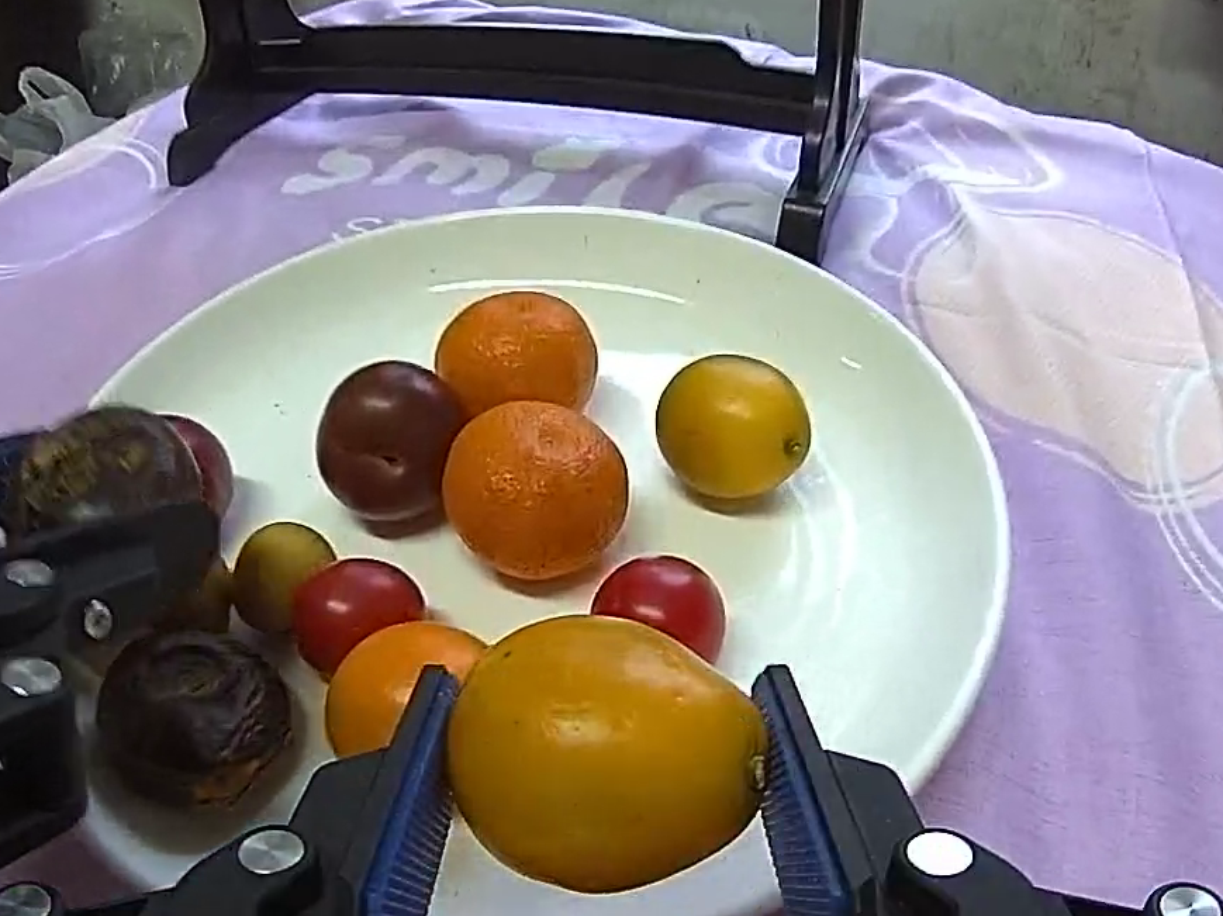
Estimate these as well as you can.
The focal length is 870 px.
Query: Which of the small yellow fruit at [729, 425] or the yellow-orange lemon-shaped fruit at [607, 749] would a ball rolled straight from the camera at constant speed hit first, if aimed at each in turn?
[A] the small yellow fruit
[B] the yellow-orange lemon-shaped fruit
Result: [B] the yellow-orange lemon-shaped fruit
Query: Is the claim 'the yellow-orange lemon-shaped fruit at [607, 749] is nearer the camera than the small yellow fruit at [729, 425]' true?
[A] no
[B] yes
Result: [B] yes
